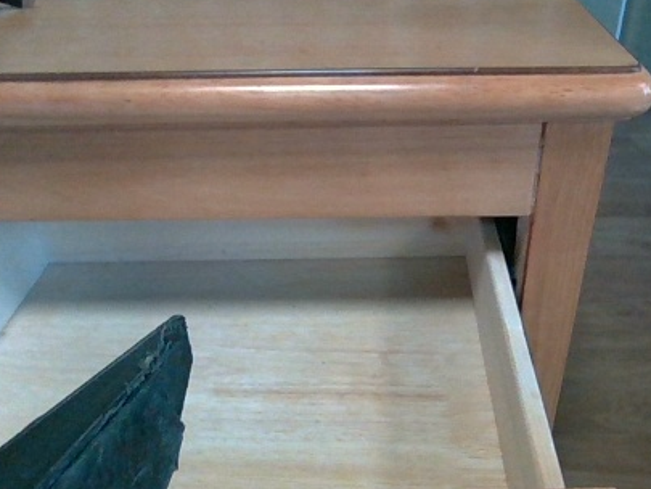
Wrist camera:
planar gripper move to the drawer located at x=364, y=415:
2 cm left / 24 cm down
the drawer approach depth from the gripper tips:
18 cm
